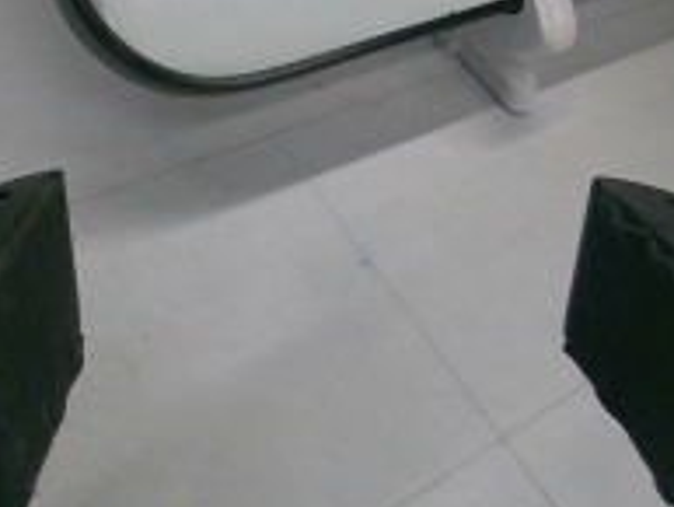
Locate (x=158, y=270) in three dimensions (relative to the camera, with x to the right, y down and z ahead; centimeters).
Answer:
(-3.9, 0.4, 16.4)

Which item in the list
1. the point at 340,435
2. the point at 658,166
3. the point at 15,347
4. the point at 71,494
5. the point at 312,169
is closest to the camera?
the point at 15,347

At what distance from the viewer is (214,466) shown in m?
0.14

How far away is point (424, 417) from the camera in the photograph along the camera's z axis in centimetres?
16.0

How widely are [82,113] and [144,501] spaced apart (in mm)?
97

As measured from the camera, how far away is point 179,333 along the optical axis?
0.513 feet

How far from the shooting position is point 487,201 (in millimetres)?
200

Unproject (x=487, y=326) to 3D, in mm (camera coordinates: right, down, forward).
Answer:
(34, 17, 177)

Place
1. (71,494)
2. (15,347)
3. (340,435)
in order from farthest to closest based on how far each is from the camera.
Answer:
(340,435) → (71,494) → (15,347)

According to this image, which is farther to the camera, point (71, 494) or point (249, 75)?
point (249, 75)

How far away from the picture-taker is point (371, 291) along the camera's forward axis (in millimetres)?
175

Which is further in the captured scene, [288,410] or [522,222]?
[522,222]

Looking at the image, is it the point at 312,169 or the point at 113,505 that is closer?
the point at 113,505

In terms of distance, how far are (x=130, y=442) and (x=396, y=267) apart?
7.4 cm

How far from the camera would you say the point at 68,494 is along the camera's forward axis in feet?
0.43

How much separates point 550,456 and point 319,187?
8.2 cm

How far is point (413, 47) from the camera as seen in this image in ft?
0.75

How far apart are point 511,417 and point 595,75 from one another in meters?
0.12

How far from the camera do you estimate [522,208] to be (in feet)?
0.66

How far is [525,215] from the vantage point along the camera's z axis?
20.0cm

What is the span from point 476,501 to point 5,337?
0.345 feet

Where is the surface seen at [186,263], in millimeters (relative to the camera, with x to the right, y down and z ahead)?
(-34, 2, 167)

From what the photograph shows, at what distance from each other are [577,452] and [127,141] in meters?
0.12
